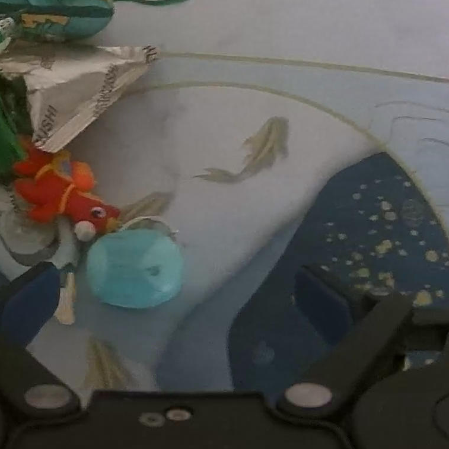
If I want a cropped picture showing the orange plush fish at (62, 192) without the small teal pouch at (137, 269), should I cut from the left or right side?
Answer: right
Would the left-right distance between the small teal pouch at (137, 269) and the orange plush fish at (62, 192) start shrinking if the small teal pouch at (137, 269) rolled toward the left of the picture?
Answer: yes
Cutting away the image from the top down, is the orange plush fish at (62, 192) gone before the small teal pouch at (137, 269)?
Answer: yes
